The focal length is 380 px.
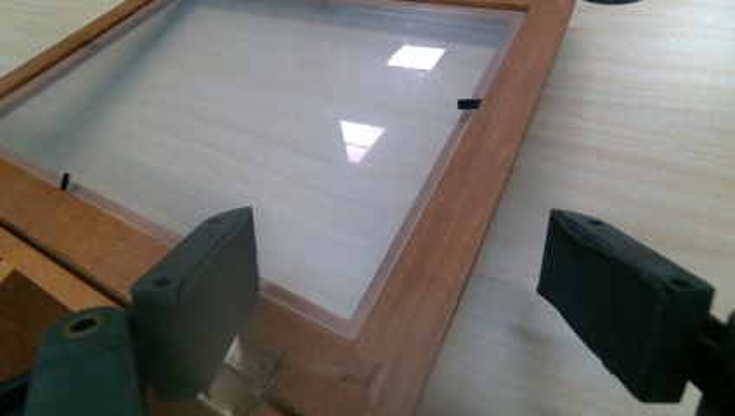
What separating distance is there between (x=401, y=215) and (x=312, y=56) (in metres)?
0.11

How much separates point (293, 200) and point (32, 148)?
0.606 ft

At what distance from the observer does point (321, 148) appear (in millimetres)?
178

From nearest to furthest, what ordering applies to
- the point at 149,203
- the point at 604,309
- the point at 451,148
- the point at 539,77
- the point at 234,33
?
the point at 604,309 < the point at 539,77 < the point at 451,148 < the point at 149,203 < the point at 234,33

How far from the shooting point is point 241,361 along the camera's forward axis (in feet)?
0.28

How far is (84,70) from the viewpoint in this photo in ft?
0.84

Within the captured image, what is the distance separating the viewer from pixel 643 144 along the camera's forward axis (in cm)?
14.3

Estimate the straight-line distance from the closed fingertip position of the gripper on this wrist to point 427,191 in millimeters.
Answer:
47

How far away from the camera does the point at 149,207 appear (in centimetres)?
18.5

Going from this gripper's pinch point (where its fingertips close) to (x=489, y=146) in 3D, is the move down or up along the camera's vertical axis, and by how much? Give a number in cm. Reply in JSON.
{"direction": "up", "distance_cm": 2.6}

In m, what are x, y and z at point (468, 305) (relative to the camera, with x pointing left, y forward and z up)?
(-0.036, 0.131, -0.034)

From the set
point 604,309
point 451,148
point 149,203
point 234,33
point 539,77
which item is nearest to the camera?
point 604,309

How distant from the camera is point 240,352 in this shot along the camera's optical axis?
0.289 feet

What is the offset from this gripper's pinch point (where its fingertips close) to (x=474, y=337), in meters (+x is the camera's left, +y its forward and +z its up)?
(-0.027, 0.014, -0.037)

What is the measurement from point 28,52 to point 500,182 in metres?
0.36

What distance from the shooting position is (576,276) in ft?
0.26

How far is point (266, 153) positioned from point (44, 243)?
96 mm

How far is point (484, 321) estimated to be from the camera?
0.13m

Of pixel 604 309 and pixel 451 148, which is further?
pixel 451 148

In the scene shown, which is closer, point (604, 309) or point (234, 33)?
point (604, 309)

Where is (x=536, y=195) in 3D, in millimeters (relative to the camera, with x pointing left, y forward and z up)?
(-65, 144, 5)

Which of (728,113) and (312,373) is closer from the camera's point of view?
(312,373)

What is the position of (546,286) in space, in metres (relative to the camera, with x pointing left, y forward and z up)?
(-0.044, 0.091, -0.019)

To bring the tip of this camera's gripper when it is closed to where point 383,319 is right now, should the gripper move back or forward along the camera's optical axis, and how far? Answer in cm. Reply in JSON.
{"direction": "back", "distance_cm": 2.3}

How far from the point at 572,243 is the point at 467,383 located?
0.214 feet

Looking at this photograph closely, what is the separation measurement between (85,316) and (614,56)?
0.20 meters

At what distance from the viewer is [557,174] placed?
14.6cm
